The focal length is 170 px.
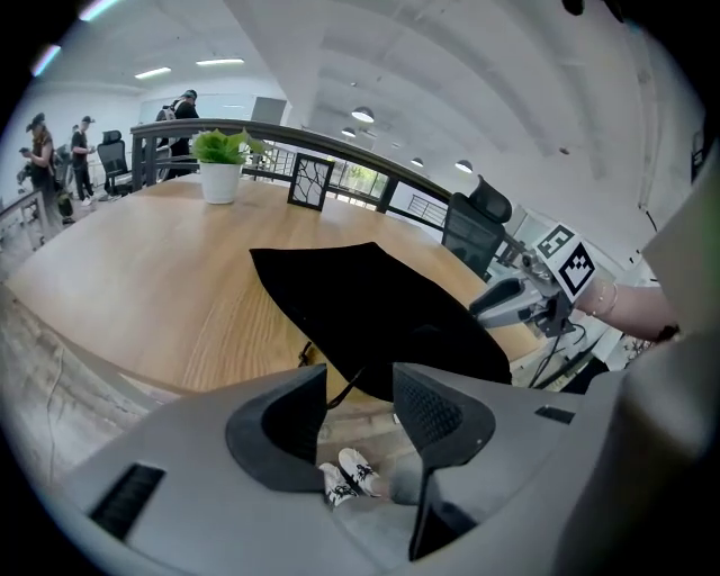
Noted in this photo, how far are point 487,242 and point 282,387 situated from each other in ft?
3.803

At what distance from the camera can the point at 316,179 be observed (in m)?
0.445

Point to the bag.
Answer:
(370, 305)

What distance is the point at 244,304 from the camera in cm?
15.7

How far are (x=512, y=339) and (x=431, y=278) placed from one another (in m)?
0.236

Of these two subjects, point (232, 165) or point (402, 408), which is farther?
point (232, 165)

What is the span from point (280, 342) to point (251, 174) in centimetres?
92.8

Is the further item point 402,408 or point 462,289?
point 462,289

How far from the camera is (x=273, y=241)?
27.1 centimetres

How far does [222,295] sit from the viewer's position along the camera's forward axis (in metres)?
0.153

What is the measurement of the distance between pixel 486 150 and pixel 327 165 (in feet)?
19.298

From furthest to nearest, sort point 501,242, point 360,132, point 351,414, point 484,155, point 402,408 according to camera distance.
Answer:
point 360,132, point 484,155, point 501,242, point 351,414, point 402,408

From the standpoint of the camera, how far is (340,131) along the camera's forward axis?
14.683 feet

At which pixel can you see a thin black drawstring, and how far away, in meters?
(349, 387), 0.132 meters

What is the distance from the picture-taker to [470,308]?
25.3 cm

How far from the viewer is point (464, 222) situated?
30.13 inches

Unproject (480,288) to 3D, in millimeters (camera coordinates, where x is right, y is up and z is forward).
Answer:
(379, -15, 470)

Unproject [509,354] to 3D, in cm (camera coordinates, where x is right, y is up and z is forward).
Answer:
(28.0, -13.5, 24.5)

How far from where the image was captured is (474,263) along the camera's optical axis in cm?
89.6
